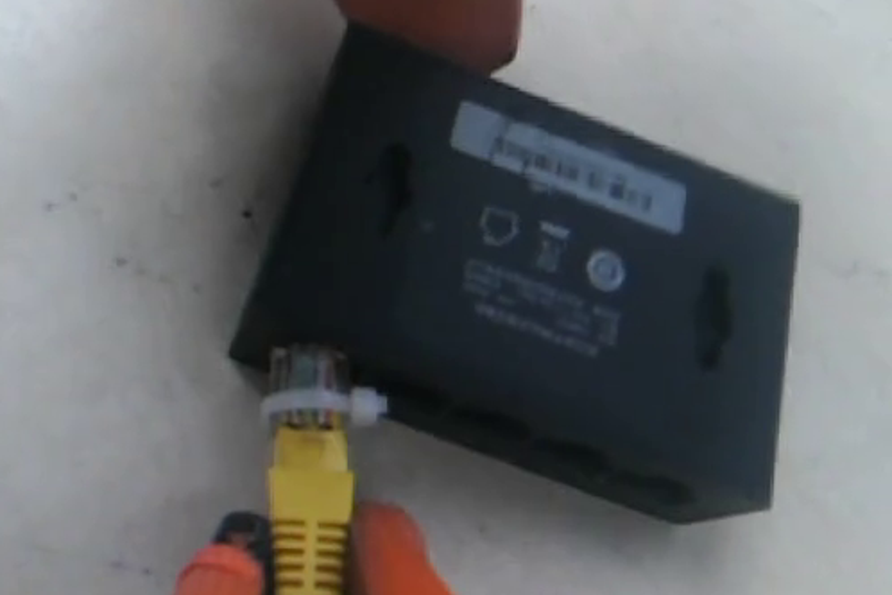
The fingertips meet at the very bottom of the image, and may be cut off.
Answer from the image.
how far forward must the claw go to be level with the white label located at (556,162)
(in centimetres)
The white label located at (556,162) is 3.4 cm ahead.

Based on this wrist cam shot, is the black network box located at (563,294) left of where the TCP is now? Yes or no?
no

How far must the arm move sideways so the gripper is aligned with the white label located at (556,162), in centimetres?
For the white label located at (556,162): 3.7 cm right.

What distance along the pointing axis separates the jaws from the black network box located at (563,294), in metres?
The black network box located at (563,294) is 0.021 m ahead.

